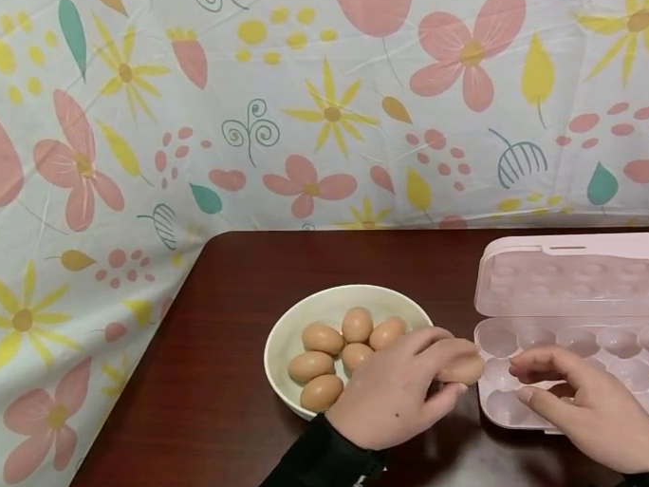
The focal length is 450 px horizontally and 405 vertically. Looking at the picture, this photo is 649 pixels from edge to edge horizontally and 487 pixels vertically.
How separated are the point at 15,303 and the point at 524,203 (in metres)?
0.651

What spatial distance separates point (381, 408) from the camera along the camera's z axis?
1.203 feet

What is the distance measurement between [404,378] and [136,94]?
21.48 inches

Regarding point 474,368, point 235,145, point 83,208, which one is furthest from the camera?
point 235,145

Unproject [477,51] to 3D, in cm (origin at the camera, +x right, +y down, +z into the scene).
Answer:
(18.0, -24.9, 53.6)

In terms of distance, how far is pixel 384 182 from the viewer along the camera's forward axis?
2.333ft

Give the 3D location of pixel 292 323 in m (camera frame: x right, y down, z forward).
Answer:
(-0.040, 0.114, 0.577)

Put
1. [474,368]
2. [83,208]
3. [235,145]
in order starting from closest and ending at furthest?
[474,368]
[83,208]
[235,145]

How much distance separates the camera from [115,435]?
1.911 feet

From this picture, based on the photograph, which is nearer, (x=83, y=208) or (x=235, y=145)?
(x=83, y=208)

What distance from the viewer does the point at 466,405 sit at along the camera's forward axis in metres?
0.513

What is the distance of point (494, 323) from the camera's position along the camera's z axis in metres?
0.553

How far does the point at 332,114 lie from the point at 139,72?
258mm

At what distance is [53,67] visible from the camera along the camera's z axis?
0.501 metres

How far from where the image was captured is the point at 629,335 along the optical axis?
20.23 inches

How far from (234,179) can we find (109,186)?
0.240m

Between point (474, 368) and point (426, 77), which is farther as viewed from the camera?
point (426, 77)

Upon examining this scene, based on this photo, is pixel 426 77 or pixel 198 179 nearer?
pixel 426 77

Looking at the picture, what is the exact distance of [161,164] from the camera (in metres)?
0.702

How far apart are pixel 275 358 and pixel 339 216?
0.330 m

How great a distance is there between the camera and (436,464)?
47.2 cm

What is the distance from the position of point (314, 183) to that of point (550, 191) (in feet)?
1.190

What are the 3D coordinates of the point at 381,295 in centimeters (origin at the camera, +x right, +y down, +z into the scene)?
(7.5, 7.5, 57.9)
